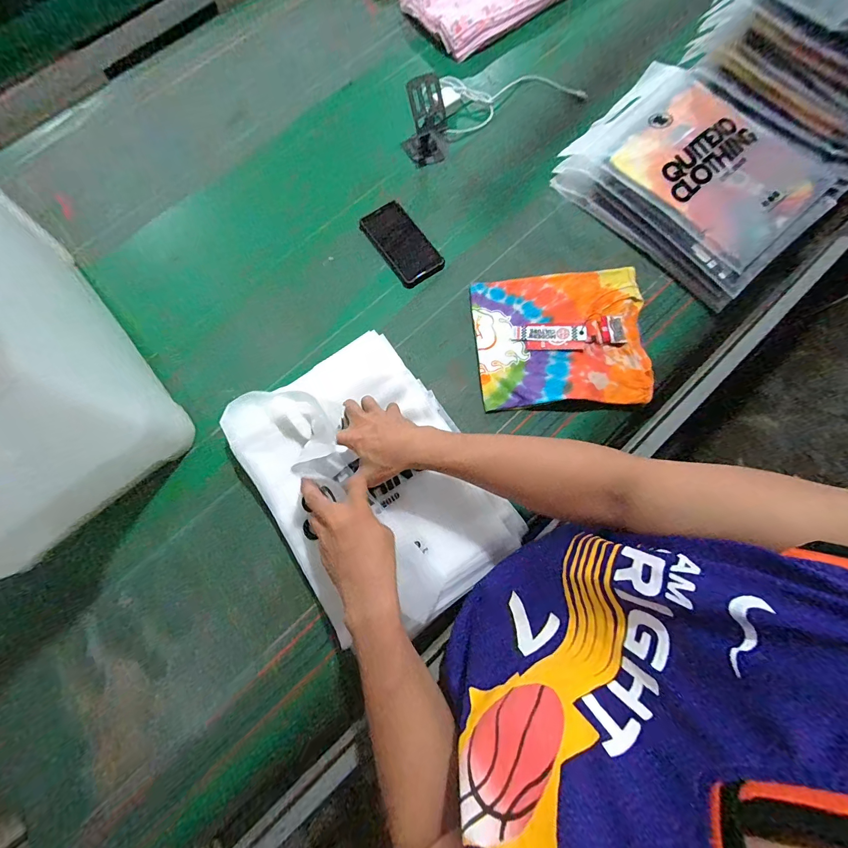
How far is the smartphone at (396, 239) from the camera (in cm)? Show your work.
Edge pixels: (375, 210), (428, 278)
Real size parallel to the image plane ≈ 15.1 cm
Size in pixels = sqrt((428 - 375)^2 + (278 - 210)^2) = 86 px
Focal length ≈ 370 px
Distance = focal length * real size / size in pixels = 370 * 15.1 / 86 = 65.0 cm
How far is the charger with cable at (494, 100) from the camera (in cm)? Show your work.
Edge pixels: (439, 79), (587, 98)
Real size parallel to the image plane ≈ 27.9 cm
Size in pixels = sqrt((587 - 439)^2 + (98 - 79)^2) = 149 px
Distance = focal length * real size / size in pixels = 370 * 27.9 / 149 = 69.3 cm
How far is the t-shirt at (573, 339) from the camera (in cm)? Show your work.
Edge pixels: (477, 352), (640, 334)
Real size parallel to the image plane ≈ 26.0 cm
Size in pixels = sqrt((640 - 477)^2 + (352 - 334)^2) = 164 px
Distance = focal length * real size / size in pixels = 370 * 26.0 / 164 = 58.7 cm
